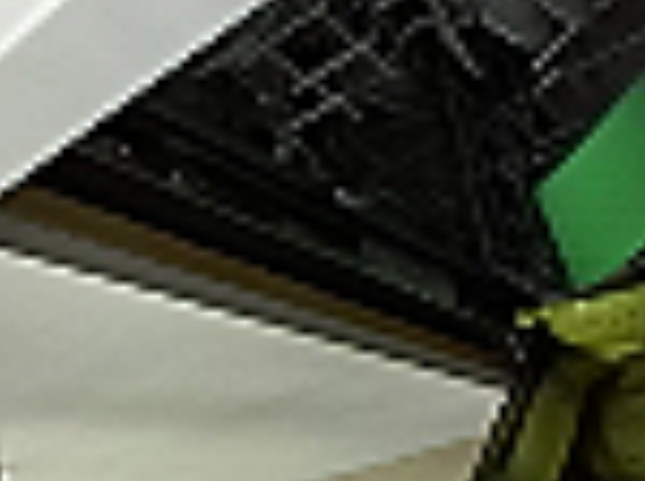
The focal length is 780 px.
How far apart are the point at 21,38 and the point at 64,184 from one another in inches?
9.44

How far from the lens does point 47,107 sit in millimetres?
240

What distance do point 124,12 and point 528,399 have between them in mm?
515

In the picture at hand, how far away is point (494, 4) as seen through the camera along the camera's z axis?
61.7 cm

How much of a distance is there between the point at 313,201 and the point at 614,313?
284 millimetres

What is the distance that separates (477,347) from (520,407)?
0.109m

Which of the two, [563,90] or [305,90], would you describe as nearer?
[305,90]

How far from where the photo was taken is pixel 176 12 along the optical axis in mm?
211

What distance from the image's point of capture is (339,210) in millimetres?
600

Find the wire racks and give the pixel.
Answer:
(374, 55)

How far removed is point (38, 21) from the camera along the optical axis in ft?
0.677

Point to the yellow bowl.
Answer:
(640, 399)

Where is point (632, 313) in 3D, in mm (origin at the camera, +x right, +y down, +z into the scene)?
(267, 63, 648)

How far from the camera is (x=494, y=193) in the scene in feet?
2.394

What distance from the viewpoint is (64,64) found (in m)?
0.223

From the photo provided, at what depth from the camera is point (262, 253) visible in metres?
0.551

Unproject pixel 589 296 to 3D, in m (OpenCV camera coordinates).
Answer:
(0.234, 0.049, 0.663)
